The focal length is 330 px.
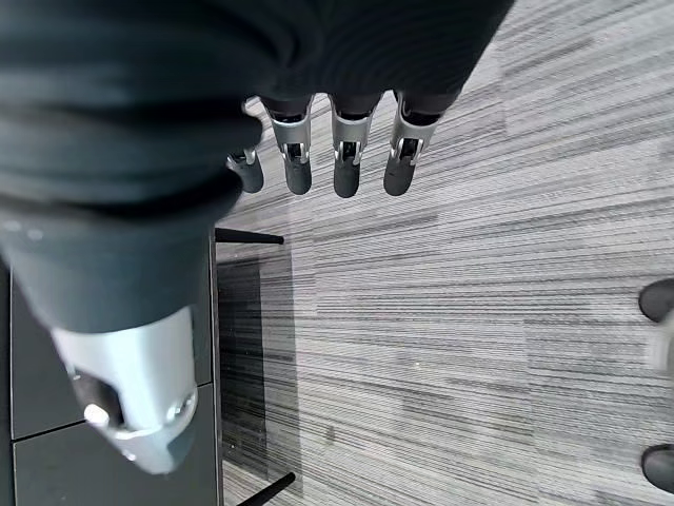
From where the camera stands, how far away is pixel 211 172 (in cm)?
6.3

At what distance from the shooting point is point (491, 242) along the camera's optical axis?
0.62m

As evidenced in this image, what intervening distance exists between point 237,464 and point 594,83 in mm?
1295

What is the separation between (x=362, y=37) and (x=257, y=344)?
1.04m

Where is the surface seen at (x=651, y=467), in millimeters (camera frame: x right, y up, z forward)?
(458, -278, 448)

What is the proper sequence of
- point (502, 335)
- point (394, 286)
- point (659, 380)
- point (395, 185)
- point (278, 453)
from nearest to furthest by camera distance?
point (395, 185) < point (659, 380) < point (502, 335) < point (394, 286) < point (278, 453)

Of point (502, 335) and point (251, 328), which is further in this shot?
point (251, 328)

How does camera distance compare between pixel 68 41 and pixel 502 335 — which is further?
pixel 502 335

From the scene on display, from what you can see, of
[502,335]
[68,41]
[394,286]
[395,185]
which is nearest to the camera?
[68,41]

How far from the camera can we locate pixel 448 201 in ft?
2.22

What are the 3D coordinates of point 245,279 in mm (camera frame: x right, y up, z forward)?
(-249, -42, 1100)

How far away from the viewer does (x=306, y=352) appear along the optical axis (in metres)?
0.91

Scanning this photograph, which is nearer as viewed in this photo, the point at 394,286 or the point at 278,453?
the point at 394,286

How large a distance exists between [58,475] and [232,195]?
2.220ft

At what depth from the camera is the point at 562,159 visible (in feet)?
1.81

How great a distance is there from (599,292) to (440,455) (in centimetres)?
42.0

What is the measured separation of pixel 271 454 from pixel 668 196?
1052mm

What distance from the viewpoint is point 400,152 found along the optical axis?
0.453ft

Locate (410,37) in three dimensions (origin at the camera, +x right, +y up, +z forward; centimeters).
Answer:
(1.7, 4.4, 6.5)

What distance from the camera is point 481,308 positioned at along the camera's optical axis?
24.90 inches

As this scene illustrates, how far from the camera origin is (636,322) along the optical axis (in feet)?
1.61

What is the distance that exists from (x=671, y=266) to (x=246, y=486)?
1162mm

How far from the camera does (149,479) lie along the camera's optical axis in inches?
23.87
